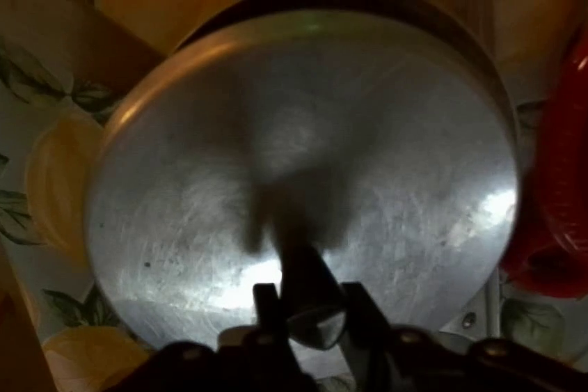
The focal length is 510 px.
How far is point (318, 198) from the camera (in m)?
0.165
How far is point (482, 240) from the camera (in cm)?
17.5
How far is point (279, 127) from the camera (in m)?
0.151
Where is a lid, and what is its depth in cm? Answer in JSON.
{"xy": [189, 209], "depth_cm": 16.8}
